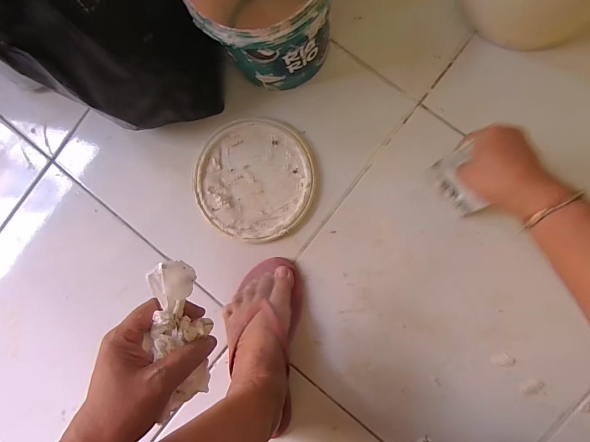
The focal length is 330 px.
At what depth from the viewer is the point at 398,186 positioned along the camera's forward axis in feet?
1.458

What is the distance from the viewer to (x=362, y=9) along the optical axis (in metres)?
0.458

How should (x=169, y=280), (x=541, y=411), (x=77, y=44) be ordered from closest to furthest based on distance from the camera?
(x=169, y=280) < (x=77, y=44) < (x=541, y=411)

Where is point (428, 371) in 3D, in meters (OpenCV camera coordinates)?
(0.184, 0.207, 0.454)

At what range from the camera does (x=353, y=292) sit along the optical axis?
0.460 meters

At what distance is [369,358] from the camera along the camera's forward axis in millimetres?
465

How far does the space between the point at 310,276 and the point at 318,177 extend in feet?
0.460

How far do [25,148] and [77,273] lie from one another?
0.213 m

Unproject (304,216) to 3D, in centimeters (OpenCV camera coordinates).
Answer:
(1.3, -0.6, 46.5)

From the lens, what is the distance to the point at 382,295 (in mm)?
456

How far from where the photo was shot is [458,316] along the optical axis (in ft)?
1.465

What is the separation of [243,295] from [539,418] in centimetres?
41.6

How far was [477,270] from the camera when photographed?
441 millimetres

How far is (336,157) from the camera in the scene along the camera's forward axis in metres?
0.475

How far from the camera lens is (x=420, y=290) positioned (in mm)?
451

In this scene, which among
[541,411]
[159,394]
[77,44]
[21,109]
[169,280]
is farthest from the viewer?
[21,109]

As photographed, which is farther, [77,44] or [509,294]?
[509,294]

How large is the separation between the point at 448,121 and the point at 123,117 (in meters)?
0.425

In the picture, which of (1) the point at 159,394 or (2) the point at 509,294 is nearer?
(1) the point at 159,394

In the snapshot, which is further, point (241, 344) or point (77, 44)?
point (241, 344)

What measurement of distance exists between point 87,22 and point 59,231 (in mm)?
328

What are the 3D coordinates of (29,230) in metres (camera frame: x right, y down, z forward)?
(-0.406, 0.015, 0.505)

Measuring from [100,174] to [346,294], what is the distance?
0.415 m
